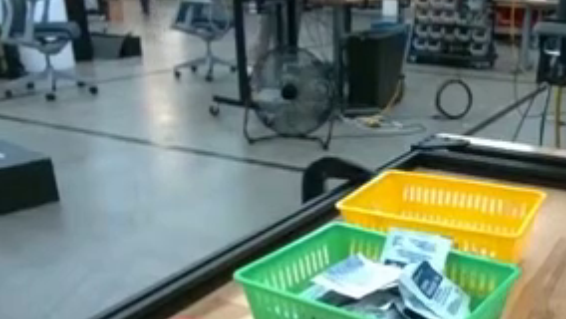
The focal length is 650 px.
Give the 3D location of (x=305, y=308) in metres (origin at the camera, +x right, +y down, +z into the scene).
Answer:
(0.011, 0.073, 0.318)

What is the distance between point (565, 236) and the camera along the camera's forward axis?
17.65 inches

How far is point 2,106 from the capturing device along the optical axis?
11.174 feet

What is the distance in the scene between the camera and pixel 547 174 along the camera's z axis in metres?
0.56

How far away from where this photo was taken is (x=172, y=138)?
112.13 inches

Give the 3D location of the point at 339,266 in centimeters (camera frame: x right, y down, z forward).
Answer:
(3.3, 6.2, 37.4)

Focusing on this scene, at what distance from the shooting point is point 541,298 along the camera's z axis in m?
0.38

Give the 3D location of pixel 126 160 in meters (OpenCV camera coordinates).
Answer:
(-0.596, 0.014, 2.733)

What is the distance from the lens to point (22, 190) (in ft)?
7.81

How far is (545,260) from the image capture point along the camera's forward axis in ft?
1.38

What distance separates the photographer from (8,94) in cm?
356.1

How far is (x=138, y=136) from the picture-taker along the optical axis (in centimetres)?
292.8
